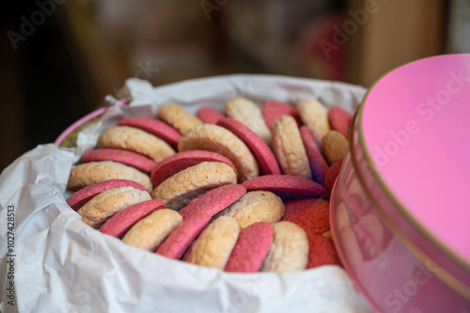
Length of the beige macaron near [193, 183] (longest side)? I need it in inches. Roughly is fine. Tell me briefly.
Maybe 2 in.
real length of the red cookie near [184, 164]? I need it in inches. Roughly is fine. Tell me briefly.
Around 2 in, longest side.
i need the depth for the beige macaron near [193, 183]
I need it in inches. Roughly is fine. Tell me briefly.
Somewhere near 15 in.
